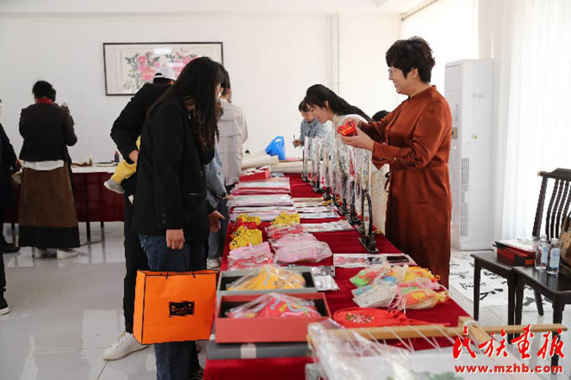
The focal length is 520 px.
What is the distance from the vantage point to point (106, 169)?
5305mm

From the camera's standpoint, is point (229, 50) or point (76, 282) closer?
point (76, 282)

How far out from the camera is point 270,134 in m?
7.30

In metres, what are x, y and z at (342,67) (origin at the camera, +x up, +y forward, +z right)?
(1.72, 7.21, 0.79)

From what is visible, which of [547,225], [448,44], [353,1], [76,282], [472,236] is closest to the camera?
[547,225]

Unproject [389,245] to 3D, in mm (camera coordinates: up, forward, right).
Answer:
(-215, 2004, 403)

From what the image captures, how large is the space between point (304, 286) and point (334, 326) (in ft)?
0.99

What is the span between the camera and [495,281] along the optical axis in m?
3.77

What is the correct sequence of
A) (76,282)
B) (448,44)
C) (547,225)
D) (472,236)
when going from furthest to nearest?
1. (448,44)
2. (472,236)
3. (76,282)
4. (547,225)

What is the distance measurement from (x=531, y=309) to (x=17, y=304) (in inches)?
131

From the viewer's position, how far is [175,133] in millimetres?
1769

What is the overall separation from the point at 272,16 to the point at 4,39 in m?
3.60

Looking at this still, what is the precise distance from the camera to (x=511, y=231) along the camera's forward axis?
14.7ft

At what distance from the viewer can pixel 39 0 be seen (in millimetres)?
6527

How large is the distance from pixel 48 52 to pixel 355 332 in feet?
23.4

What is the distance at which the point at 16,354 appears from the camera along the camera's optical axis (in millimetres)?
2738

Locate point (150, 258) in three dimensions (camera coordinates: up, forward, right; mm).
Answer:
(-253, 1895, -495)

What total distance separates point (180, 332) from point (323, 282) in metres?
0.50

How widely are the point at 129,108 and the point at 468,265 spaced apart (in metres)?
3.02

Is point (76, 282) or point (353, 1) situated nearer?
point (76, 282)

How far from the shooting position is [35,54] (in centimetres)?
693

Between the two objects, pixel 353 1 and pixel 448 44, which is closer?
pixel 448 44

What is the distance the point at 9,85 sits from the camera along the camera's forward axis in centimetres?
698
